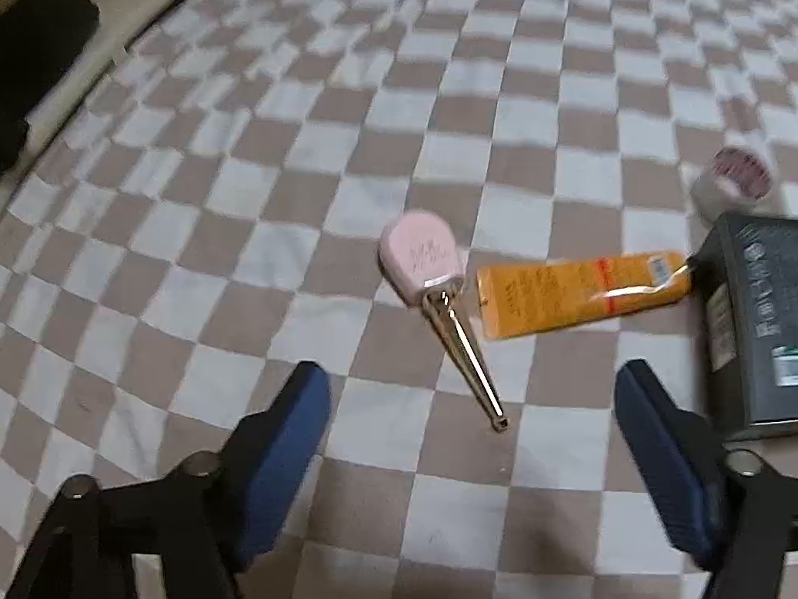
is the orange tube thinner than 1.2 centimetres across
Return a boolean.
False
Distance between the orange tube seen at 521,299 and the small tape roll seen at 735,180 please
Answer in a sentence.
Measured point to point, the orange tube seen at 521,299 and the small tape roll seen at 735,180 are 13.8 centimetres apart.
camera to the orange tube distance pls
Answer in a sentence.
The estimated depth of the orange tube from the camera is 21.9 centimetres.
